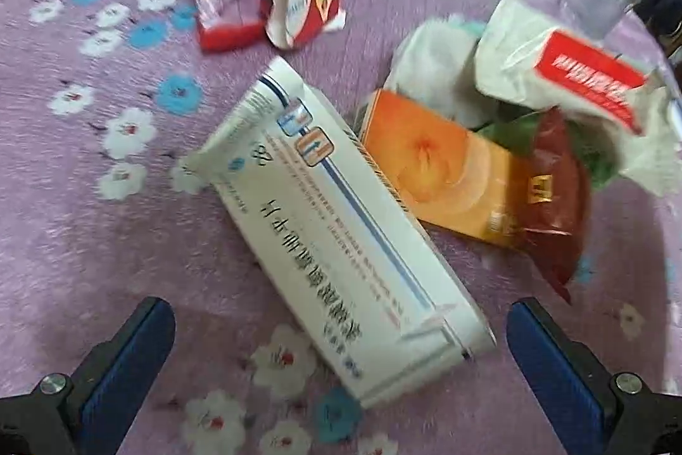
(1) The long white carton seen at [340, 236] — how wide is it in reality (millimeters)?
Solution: roughly 54 millimeters
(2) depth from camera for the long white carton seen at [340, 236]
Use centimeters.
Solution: roughly 13.2 centimeters
